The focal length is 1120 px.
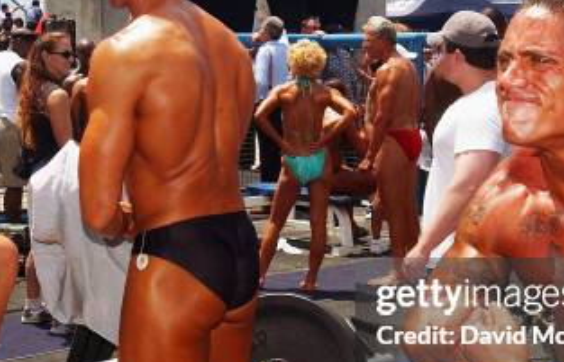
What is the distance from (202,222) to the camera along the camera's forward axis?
314 cm

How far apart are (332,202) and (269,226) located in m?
2.00

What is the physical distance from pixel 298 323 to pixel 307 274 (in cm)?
476

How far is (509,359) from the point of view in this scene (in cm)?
221

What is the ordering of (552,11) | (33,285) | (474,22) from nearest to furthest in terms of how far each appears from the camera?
(552,11), (474,22), (33,285)

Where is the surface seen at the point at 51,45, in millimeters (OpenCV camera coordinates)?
(-1573, -922, 7597)

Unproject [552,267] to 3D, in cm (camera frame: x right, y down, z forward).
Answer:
(60, 19, 250)

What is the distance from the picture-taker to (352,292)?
8.46m

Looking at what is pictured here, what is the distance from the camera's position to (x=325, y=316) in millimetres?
3712

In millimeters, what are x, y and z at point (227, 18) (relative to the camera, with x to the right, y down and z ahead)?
(-903, -2705, 18656)

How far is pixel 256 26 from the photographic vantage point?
20.1 metres

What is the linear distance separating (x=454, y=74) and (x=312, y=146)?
360 cm

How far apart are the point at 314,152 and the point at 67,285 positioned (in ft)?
11.5

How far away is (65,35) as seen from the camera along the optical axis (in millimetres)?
7783

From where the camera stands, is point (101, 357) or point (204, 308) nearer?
point (204, 308)

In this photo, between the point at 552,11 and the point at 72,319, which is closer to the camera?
the point at 552,11

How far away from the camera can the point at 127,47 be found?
299 centimetres

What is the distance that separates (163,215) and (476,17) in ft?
6.45

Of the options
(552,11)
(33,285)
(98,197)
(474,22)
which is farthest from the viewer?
(33,285)

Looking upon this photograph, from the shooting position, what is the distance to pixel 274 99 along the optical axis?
828 cm

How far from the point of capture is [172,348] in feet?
9.93

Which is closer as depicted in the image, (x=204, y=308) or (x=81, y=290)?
(x=204, y=308)

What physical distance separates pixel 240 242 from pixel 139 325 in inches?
15.3
